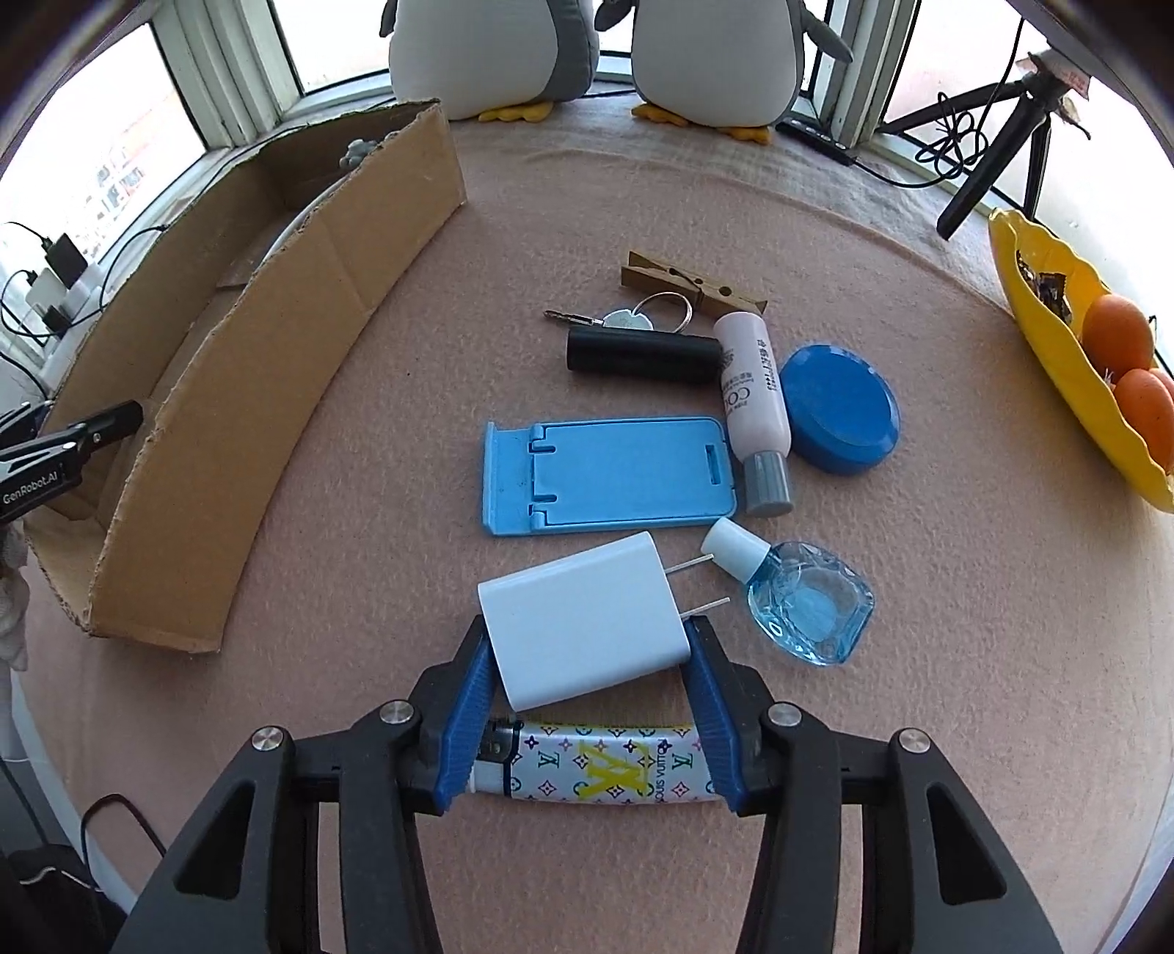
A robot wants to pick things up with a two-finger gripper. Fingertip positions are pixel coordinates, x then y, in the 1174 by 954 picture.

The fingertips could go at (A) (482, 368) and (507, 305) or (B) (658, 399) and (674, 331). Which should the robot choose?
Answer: B

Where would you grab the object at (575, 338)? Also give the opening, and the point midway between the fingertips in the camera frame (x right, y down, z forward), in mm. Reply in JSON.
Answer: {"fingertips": [[623, 325], [651, 563]], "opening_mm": 90, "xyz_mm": [15, -27, 145]}

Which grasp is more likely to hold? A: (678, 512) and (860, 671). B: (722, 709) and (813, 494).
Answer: A

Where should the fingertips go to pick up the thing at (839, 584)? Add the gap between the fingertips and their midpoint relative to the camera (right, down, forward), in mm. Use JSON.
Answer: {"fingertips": [[699, 506], [861, 649]], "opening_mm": 70, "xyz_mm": [59, 21, 127]}

